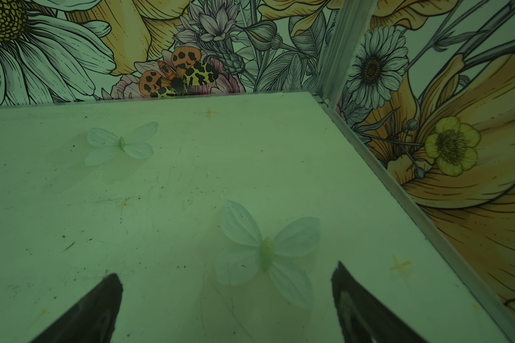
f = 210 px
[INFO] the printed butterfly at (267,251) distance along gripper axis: 8.6 cm.
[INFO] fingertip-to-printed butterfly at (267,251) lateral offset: 4.0 cm to the right.
